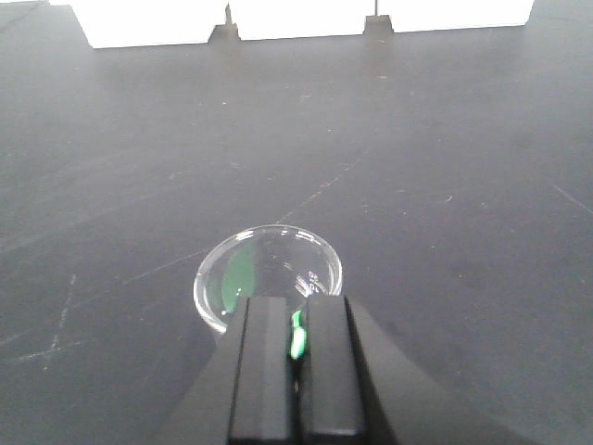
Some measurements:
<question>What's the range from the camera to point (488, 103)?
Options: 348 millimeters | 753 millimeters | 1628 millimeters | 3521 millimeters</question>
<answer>348 millimeters</answer>
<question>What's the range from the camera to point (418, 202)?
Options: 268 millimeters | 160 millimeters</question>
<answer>268 millimeters</answer>
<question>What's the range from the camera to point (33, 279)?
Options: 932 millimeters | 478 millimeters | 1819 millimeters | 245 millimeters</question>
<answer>245 millimeters</answer>
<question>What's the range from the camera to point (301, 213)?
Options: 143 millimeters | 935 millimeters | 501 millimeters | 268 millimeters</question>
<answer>268 millimeters</answer>
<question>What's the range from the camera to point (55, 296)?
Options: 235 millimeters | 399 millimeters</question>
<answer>235 millimeters</answer>
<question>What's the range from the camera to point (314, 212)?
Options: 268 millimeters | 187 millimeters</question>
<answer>268 millimeters</answer>
